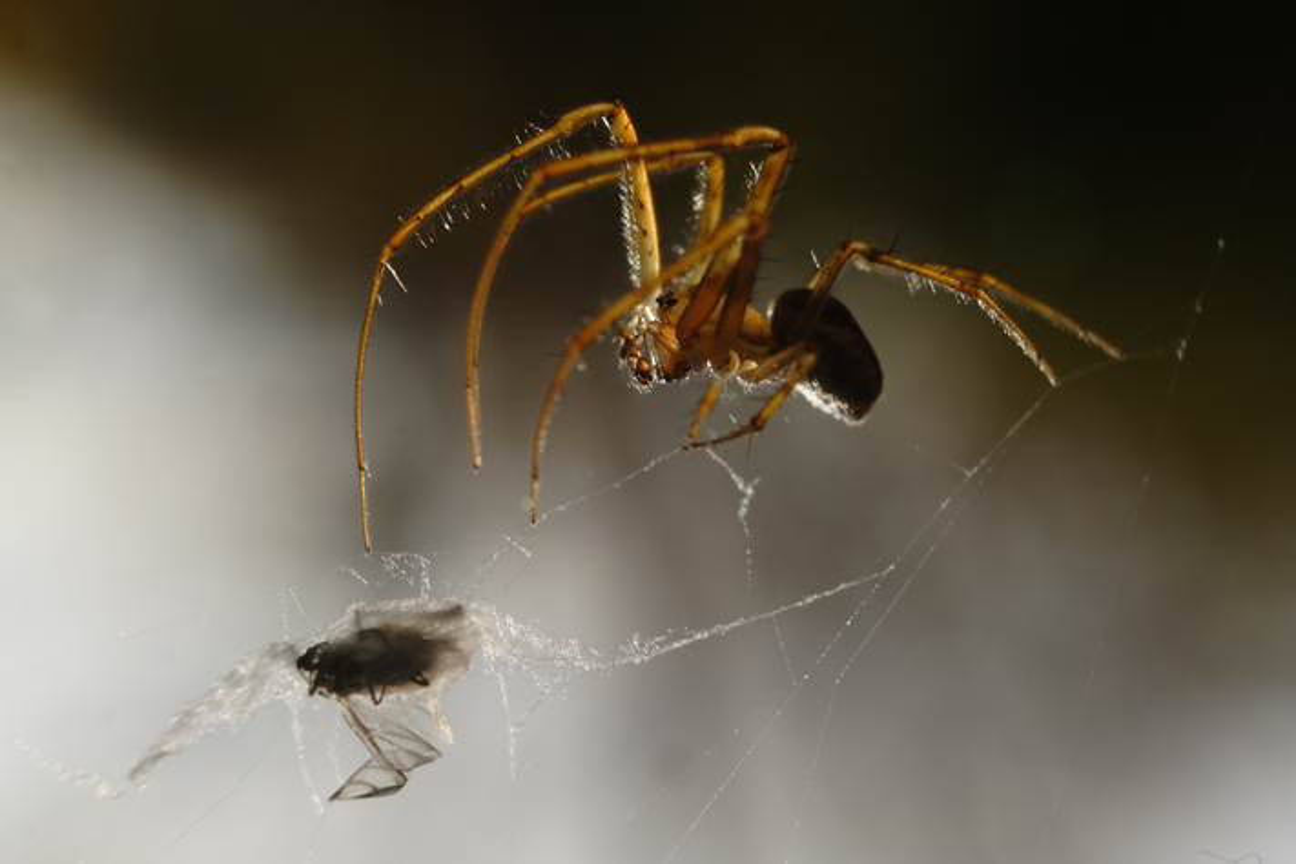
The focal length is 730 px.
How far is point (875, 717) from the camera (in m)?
0.023
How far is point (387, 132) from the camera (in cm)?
2.2
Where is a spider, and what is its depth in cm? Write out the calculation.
Pixel: (695, 285)
Edge pixels: (383, 252), (1116, 350)
Span in the image = sqrt((1116 - 383)**2 + (350 - 252)**2) = 740 px
Physical span ~ 1.8 cm
Distance from the camera = focal length * physical span / span in the image = 730 * 1.8 / 740 = 1.8 cm
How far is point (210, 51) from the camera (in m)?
0.021
